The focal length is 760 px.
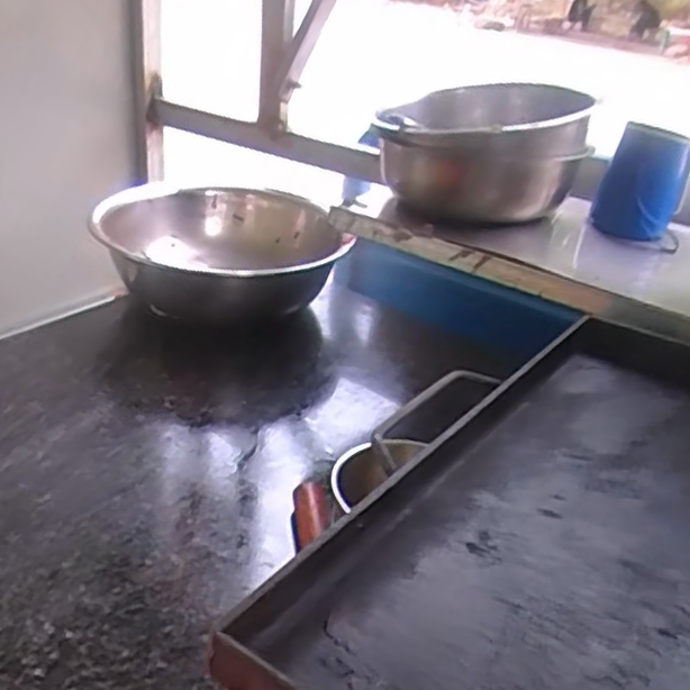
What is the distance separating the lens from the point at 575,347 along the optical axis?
26.38 inches

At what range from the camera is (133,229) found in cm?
116.5

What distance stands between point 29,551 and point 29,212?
35.39 inches

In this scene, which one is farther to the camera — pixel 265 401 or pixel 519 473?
pixel 265 401

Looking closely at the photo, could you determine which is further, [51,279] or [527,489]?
[51,279]

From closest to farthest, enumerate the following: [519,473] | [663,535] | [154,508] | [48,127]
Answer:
[663,535] < [519,473] < [154,508] < [48,127]

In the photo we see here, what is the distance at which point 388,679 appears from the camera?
1.155 feet

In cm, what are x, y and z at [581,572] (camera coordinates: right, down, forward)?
(13.4, 12.9, 42.7)

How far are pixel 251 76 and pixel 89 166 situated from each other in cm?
36.1

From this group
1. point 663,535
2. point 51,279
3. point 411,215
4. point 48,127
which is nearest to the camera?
point 663,535

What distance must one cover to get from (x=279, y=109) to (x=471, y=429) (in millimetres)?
798

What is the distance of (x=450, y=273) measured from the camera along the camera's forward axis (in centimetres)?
123.3

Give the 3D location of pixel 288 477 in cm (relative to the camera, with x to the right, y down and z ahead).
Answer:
(-5.7, 13.2, 76.1)

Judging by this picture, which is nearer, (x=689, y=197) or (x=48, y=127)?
(x=689, y=197)

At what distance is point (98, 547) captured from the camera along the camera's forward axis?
652 millimetres

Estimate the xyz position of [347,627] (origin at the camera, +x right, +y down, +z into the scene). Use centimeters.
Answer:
(0.1, 14.2, 37.9)

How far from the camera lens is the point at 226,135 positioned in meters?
1.257

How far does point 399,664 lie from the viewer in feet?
1.184

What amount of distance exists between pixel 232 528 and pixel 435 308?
70.5 centimetres

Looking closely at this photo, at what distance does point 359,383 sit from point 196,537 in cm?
34.1

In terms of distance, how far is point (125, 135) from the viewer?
1344 millimetres

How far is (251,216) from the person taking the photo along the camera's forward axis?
1165 millimetres

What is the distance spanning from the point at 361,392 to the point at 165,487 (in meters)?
0.290
